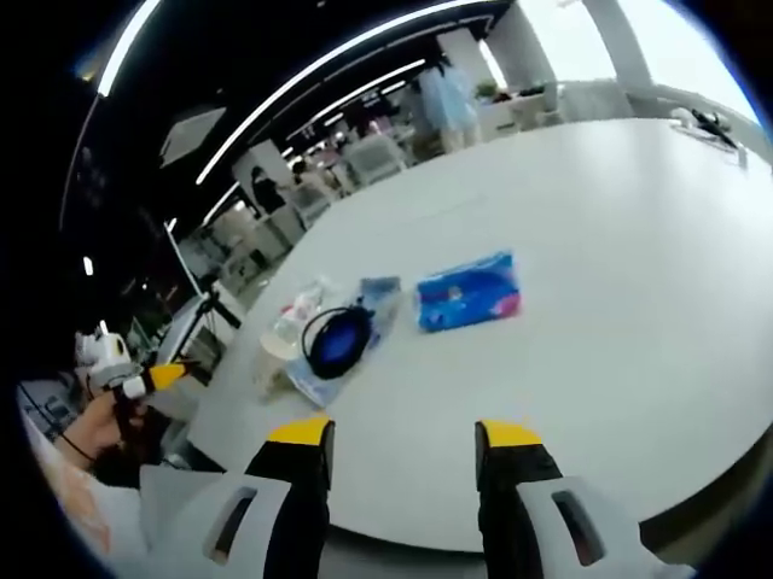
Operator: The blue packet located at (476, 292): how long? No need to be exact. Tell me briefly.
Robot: Roughly 12 centimeters.
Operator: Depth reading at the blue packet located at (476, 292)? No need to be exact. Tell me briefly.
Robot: 31 centimeters from the camera.
